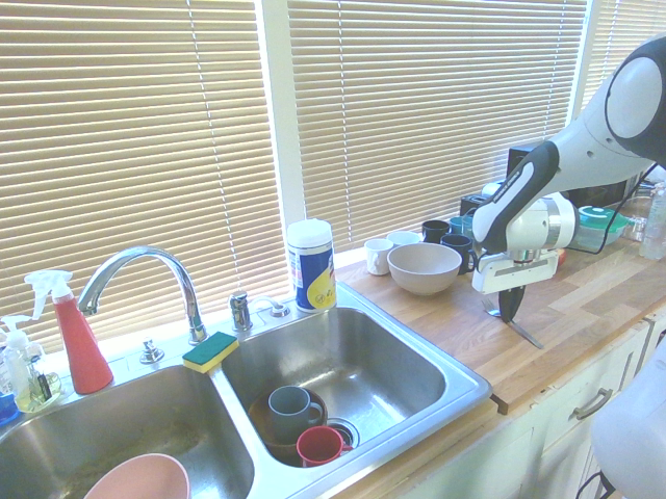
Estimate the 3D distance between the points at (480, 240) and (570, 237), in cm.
15.0
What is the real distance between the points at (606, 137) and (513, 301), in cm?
49.9
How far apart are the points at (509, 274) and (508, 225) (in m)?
0.21
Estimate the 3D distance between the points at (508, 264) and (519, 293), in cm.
9.9
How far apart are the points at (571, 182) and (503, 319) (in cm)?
45.0
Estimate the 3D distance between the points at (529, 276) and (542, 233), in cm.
20.5
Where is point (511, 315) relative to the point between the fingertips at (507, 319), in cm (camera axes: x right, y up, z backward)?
0.7, 1.1, 0.6
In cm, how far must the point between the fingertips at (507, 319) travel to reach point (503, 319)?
1.6
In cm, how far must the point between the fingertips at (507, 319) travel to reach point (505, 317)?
2.5
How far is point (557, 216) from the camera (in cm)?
70.3
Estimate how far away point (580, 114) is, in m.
0.54
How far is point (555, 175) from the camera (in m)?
0.57
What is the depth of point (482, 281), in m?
0.84
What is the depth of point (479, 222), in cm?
73.1
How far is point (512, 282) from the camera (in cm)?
87.3
